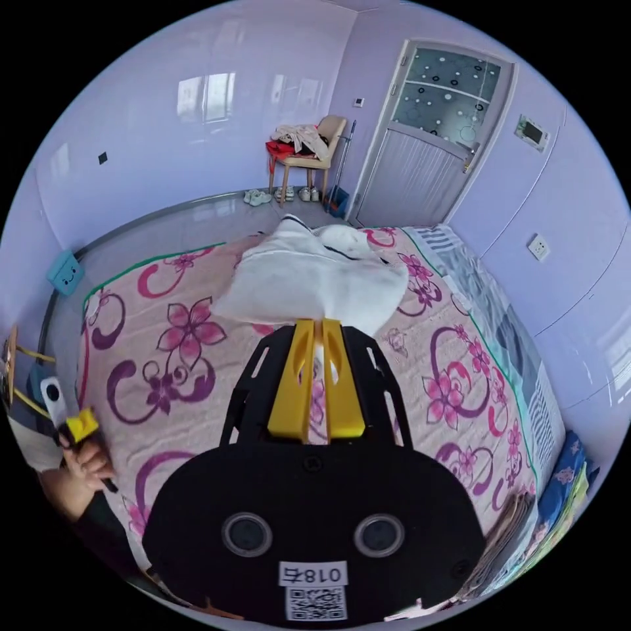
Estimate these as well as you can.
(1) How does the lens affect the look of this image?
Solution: The wide fisheye lens bends straight lines and leaves a round picture with black corners.
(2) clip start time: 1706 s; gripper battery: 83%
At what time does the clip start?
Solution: The clip starts at 1706 s.
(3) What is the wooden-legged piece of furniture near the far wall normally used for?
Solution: Sitting on
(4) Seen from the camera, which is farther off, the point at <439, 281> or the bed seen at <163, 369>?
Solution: point at <439, 281>
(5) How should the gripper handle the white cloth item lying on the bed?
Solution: Pinch a fold of the fabric gently and lift it slowly so it doesn't snag or drag the bedding.
